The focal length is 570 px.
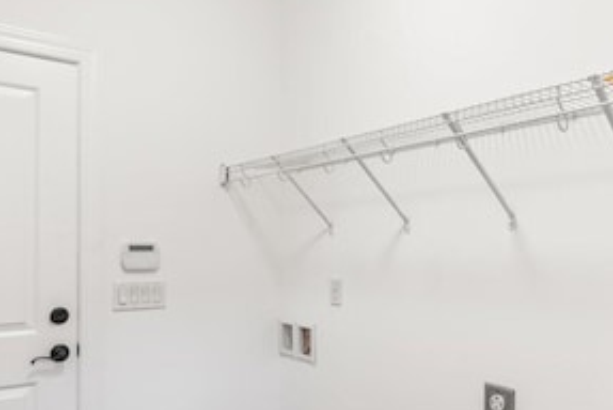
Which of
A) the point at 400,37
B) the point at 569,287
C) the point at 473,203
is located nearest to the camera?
the point at 569,287

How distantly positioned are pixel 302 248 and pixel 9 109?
1.31 meters

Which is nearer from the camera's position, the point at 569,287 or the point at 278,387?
the point at 569,287

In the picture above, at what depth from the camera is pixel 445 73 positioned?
207cm

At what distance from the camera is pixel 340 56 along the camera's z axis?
2600 mm

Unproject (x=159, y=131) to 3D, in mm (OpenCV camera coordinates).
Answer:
(-629, -315, 2639)

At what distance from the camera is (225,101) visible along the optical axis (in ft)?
9.32

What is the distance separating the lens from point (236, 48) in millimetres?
2894

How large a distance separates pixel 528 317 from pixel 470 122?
670 mm

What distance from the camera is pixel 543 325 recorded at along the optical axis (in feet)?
5.47

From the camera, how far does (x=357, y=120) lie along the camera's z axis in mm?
2474

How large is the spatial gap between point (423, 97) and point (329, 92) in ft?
2.00

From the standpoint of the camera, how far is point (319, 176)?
2685 mm

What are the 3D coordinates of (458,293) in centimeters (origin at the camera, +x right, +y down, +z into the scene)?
(54, 31, 195)

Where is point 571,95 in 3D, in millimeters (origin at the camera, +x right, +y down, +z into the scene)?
(675, -276, 1410)

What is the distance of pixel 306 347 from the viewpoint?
2.72 meters

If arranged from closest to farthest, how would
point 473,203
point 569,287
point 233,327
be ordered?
point 569,287, point 473,203, point 233,327

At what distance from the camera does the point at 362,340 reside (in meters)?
2.37

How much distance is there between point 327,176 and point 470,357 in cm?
109

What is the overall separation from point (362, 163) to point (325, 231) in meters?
0.56

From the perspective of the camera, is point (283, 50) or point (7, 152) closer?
point (7, 152)

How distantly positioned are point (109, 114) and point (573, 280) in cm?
193
